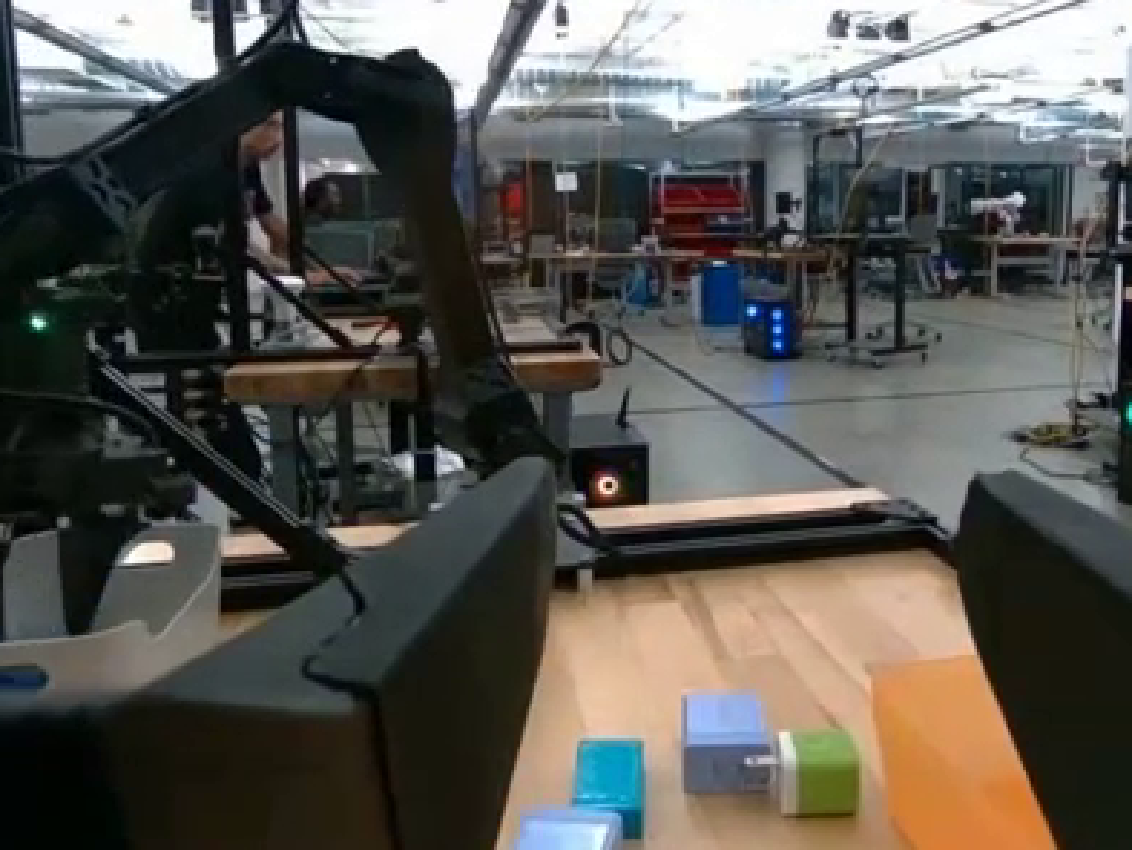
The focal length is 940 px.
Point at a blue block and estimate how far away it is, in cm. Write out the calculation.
Location: (610, 779)
Edges: (573, 786), (645, 786)
Span in pixels = 645 - 573 = 72 px
Physical span ≈ 3.6 cm
Depth = focal length · physical span / span in pixels = 940 · 3.6 / 72 = 47.0 cm
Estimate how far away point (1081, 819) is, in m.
0.080
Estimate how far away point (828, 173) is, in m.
6.122
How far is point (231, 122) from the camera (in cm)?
59.6
